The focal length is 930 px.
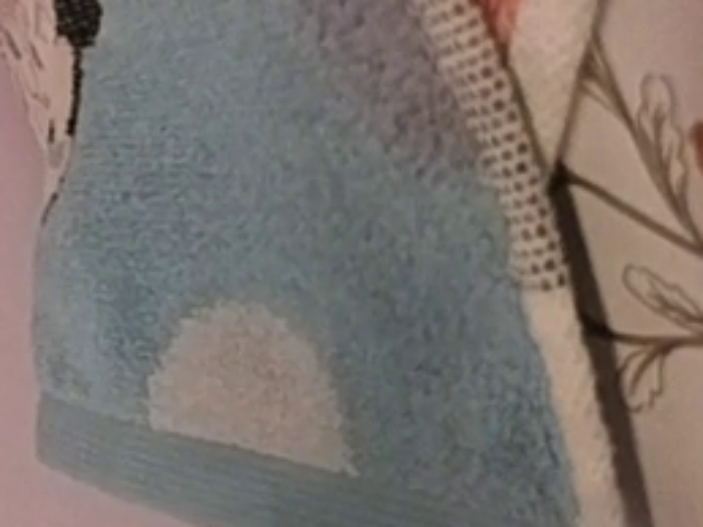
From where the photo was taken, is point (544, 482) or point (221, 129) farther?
point (221, 129)

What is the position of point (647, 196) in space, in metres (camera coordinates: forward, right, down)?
(0.075, 0.025, -0.006)

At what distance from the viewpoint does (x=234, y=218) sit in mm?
140

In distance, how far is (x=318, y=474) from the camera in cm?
14.1

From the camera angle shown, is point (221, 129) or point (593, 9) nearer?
point (593, 9)

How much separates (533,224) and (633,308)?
0.01 m

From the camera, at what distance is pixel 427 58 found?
83 millimetres

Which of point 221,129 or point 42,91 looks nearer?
point 221,129

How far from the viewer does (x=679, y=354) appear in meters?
0.08

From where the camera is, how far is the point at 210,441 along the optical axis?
0.16 m

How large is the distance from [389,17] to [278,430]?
0.08m

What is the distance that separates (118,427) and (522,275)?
0.11 meters

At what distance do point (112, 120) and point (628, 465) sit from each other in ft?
0.38

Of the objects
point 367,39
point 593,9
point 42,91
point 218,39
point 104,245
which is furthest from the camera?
point 42,91

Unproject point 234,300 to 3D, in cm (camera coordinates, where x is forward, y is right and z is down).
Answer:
(14.8, -1.9, 0.6)

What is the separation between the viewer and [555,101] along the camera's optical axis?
0.08 metres

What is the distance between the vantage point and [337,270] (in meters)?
0.12

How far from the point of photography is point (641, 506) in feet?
0.32

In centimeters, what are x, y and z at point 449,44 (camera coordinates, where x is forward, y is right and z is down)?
(7.9, 0.8, -1.9)

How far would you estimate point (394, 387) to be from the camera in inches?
4.68

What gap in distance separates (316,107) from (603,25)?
44 mm

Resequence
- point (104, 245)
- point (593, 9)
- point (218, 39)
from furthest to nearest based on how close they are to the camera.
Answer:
point (104, 245), point (218, 39), point (593, 9)
